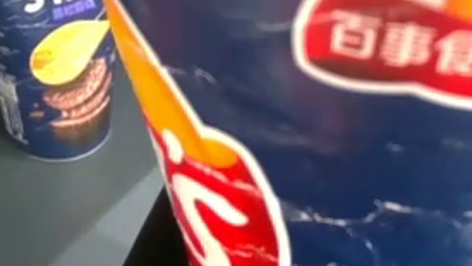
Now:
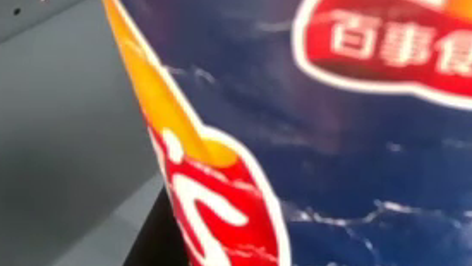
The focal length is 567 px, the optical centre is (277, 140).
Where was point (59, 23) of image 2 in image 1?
hidden
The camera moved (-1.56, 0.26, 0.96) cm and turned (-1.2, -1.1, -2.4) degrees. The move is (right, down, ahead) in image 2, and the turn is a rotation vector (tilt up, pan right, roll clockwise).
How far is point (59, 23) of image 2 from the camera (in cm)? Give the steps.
Match in image 1: hidden, so can't triangulate
Estimated depth ≈ 42.1 cm
